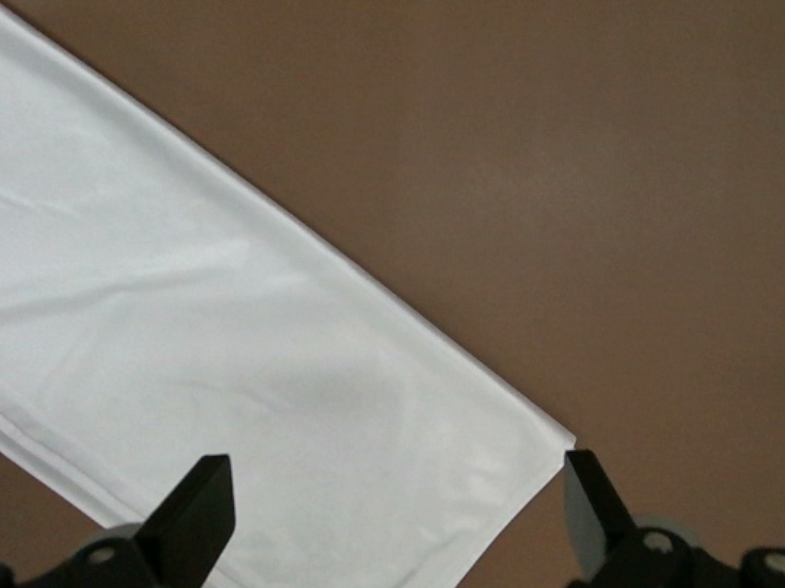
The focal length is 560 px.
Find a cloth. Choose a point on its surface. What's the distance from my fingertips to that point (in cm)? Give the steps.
Where the fingertips would meet: pixel (401, 459), depth ≈ 16.4 cm
Cloth: pixel (400, 500), depth ≈ 56.5 cm
Forward = object depth - fingertip depth = 56.5 - 16.4 = 40.1 cm
Right of the fingertips ≈ -2.7 cm
Down from the fingertips ≈ 18.8 cm
Distance = √(forward² + right² + down²) = √(40.1² + (-2.7)² + 18.8²) = 44.4 cm
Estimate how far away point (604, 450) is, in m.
0.565
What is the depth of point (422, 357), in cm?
56.2
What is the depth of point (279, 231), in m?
0.559
